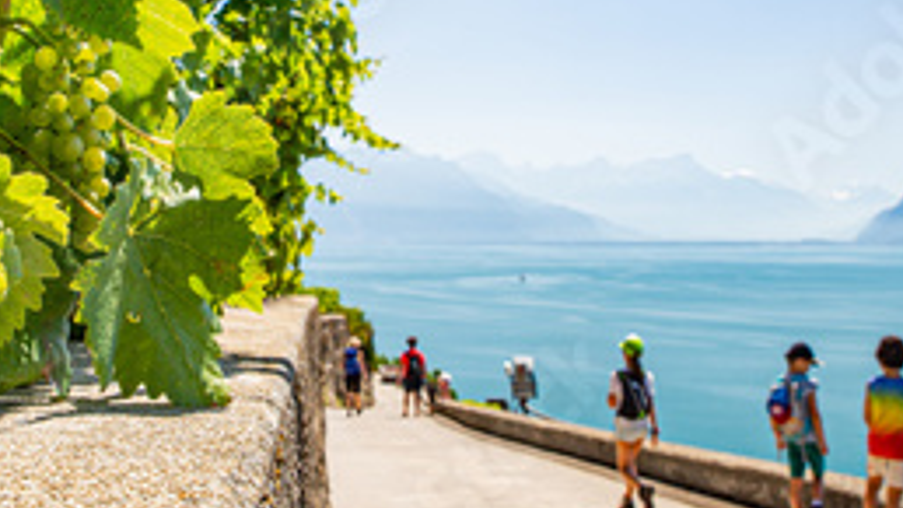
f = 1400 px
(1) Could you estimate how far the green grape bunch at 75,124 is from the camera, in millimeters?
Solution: About 930 mm from the camera.
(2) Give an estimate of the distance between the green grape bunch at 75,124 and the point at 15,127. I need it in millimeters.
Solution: 42 mm
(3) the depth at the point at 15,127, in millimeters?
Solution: It's about 938 mm away.
